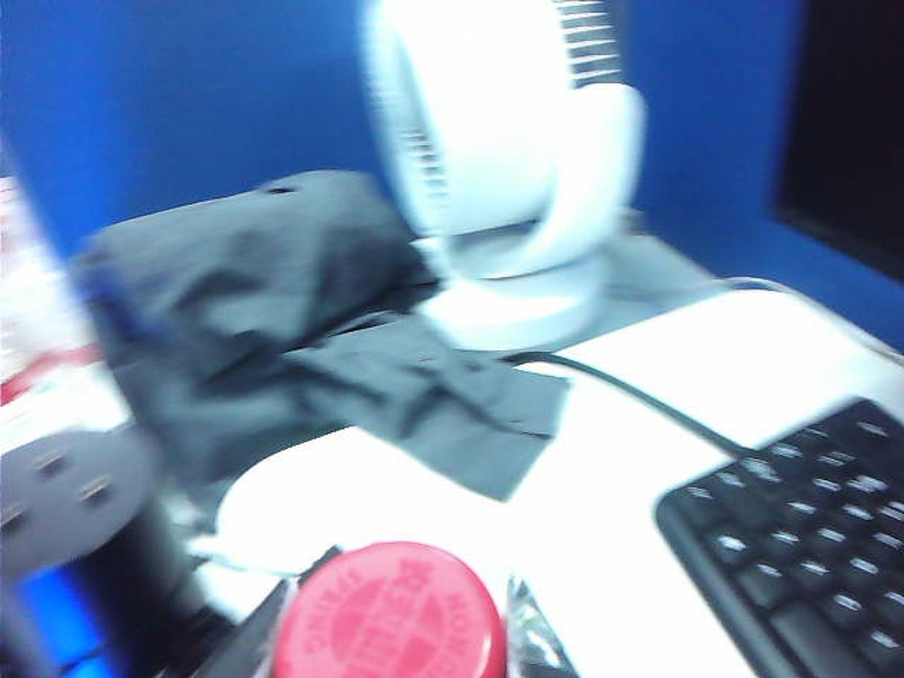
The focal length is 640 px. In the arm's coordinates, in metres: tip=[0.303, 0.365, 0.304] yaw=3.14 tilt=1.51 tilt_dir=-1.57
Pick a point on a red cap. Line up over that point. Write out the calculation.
Red cap: at (391, 612)
Where the gripper would land: (400, 586)
Error right in the picture ≈ 0.000 m
Error up in the picture ≈ -0.008 m
Picture right, in the arm's axes = (cos(yaw), sin(yaw)) = (cos(3.14), sin(3.14)) = (-1.000, 0.002)
Picture up, in the arm's axes = (-sin(yaw), cos(yaw)) = (-0.002, -1.000)
Move = error right · picture right + error up · picture up = 0.000 · (-1.000, 0.002) + (-0.008) · (-0.002, -1.000) = (0.000, 0.008) m
Target = tip + move = (0.303, 0.365) + (0.000, 0.008) = (0.303, 0.373) m
Distance to move = √(0.000² + 0.008²) = 0.008 m
Already lined up (within 0.02 m)? 0.008 < 0.02, so yes
